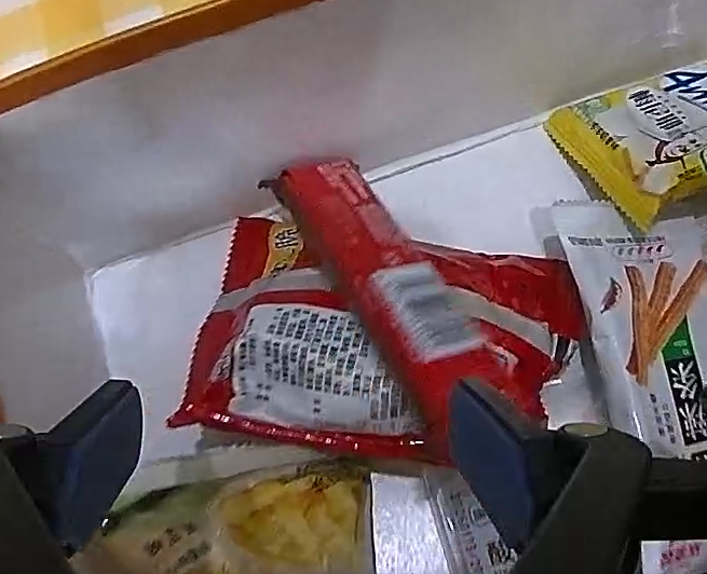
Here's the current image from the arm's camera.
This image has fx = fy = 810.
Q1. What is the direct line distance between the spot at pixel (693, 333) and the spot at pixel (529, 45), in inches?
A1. 4.3 in

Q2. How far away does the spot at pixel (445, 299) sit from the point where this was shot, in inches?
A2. 9.5 in

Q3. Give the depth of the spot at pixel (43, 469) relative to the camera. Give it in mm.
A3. 105 mm

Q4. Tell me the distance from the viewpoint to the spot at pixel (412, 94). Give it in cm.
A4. 25.9 cm

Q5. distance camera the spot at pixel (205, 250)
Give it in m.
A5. 0.292 m

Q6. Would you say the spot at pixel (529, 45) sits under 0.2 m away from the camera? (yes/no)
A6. No

